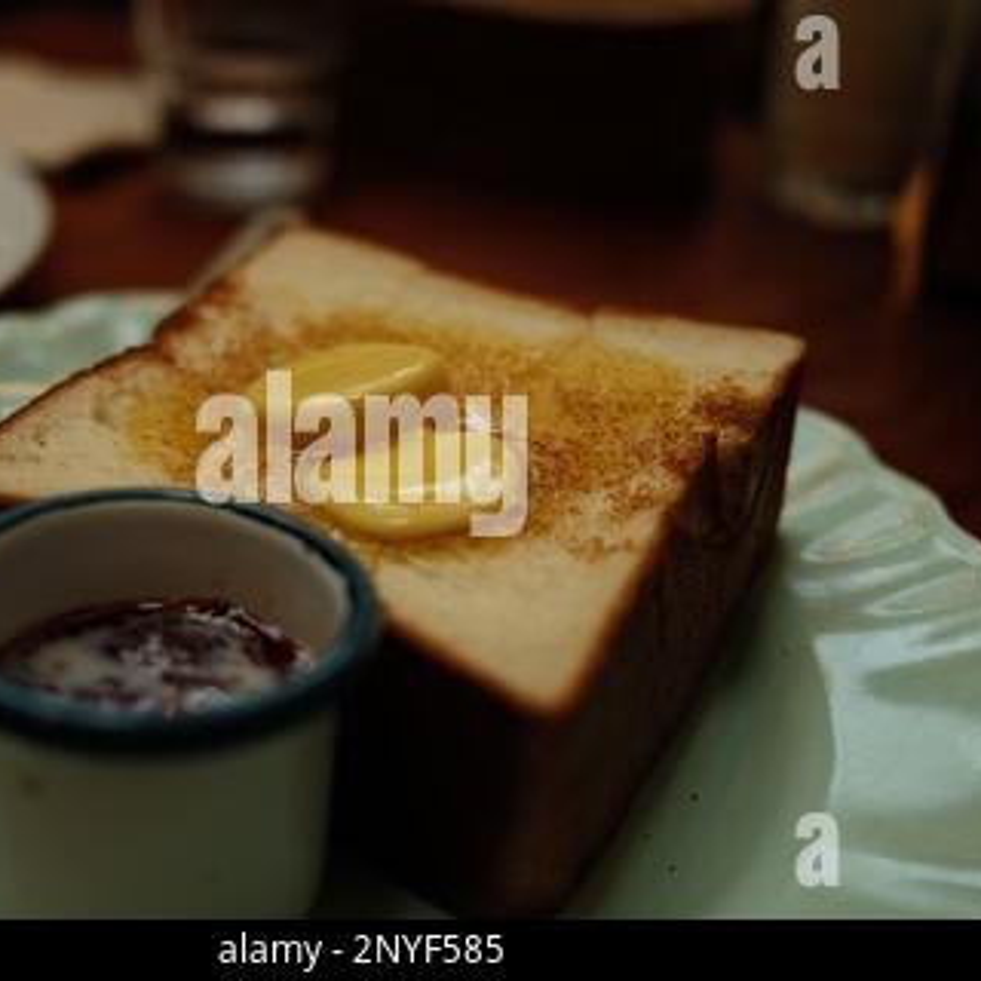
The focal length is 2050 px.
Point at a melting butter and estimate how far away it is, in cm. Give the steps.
Position in the image: (412, 482)
Endpoints: (314, 498), (513, 464)
Apparent span = √((513 - 314)² + (498 - 464)²) = 202 px
True span ≈ 3.2 cm
Distance = focal length × true span / apparent span = 2050 × 3.2 / 202 = 32.5 cm
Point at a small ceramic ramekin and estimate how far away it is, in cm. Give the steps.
Position in the image: (139, 767)
Endpoints: (102, 492), (176, 915)
Apparent span = √((176 - 102)² + (915 - 492)²) = 429 px
True span ≈ 5.9 cm
Distance = focal length × true span / apparent span = 2050 × 5.9 / 429 = 28.2 cm
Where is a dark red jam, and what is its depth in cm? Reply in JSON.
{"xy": [154, 657], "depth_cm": 29.0}
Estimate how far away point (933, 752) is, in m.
0.32
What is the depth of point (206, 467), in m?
0.34
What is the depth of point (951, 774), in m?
0.32
